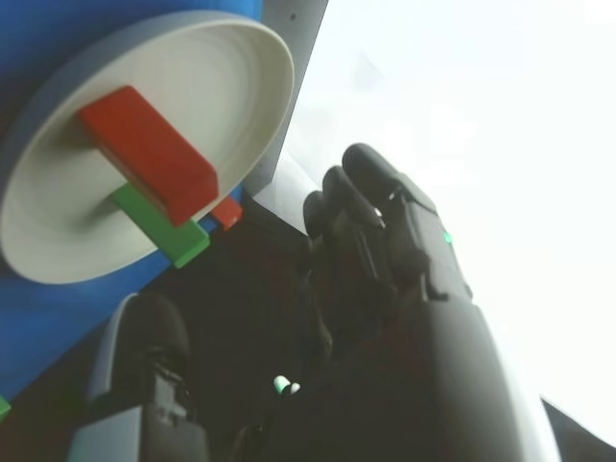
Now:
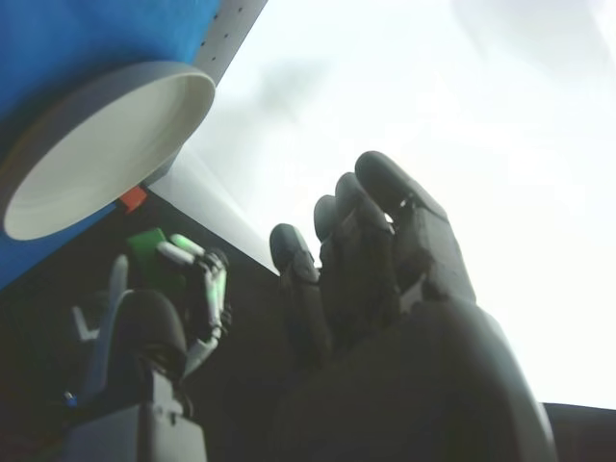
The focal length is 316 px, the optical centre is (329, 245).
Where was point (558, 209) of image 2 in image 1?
out of view
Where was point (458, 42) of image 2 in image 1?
out of view
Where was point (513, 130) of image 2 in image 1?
out of view
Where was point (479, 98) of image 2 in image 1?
out of view
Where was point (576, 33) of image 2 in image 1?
out of view
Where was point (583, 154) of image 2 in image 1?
out of view
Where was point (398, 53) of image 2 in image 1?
out of view
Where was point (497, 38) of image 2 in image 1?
out of view
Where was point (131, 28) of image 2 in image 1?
out of view
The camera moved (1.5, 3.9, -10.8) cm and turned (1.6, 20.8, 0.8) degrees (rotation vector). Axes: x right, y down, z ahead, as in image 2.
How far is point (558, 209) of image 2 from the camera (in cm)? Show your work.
In image 1: out of view, so can't triangulate
Depth ≈ 35.8 cm
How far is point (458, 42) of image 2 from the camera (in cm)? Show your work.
In image 1: out of view, so can't triangulate
Depth ≈ 28.3 cm
